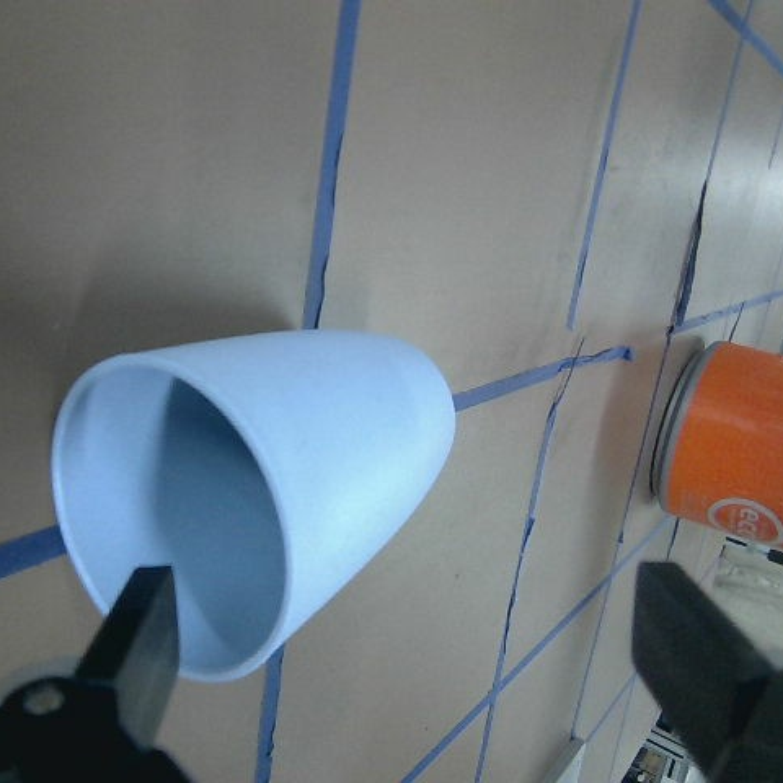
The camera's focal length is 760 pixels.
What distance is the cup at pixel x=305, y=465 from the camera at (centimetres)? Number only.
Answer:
16.5
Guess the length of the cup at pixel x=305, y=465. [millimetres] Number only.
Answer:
103
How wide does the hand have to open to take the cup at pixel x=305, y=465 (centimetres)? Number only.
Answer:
7.4
